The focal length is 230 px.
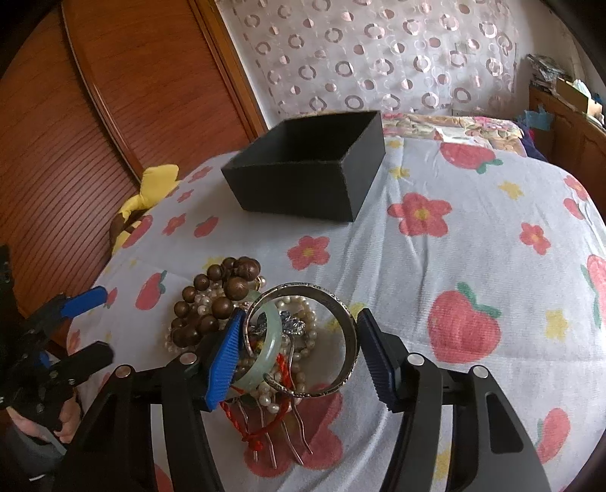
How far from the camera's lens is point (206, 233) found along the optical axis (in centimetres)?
24.3

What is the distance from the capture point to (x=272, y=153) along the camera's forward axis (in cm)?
25.8

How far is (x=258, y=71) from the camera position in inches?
63.85

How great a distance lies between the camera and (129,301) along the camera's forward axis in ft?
0.692

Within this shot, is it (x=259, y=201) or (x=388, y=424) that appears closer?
(x=388, y=424)

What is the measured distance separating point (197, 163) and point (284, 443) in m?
1.093

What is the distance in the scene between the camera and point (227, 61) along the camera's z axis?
0.892 meters

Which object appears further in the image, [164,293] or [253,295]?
[164,293]

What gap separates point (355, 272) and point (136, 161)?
0.891 m

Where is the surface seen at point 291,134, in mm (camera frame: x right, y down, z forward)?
(-14, -153, 267)

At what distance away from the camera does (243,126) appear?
3.757ft

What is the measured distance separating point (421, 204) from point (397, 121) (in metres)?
1.071

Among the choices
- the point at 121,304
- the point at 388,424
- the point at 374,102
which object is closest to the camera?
the point at 388,424

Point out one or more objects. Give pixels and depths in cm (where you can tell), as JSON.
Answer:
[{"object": "box", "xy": [307, 167], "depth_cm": 15.7}, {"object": "silver bangle", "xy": [341, 314]}]

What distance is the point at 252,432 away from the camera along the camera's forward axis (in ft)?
0.312

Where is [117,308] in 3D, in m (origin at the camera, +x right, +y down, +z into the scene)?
(-0.222, 0.065, 0.210)

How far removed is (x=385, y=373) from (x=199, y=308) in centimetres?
11.4

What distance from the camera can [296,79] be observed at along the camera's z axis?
1611mm
